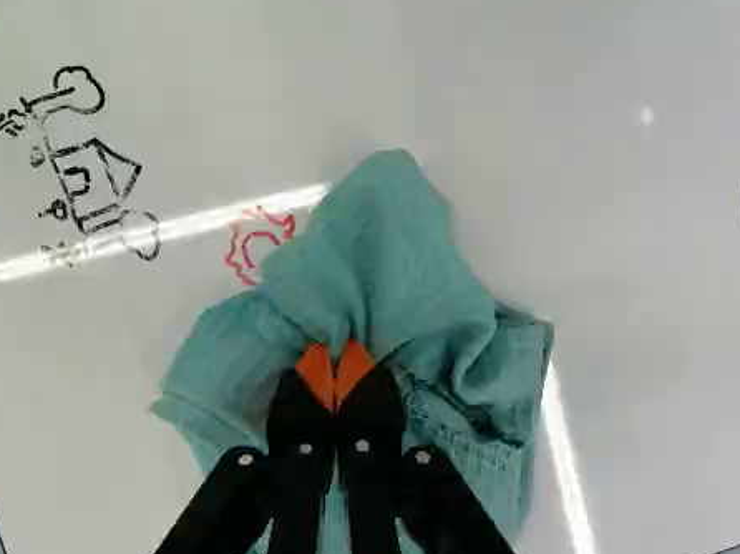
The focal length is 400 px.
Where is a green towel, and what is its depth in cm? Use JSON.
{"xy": [375, 272], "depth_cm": 20.2}
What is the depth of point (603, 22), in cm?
21.2
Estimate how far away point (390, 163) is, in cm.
21.2
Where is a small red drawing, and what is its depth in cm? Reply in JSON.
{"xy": [261, 231], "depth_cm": 21.6}
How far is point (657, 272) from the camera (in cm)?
21.9
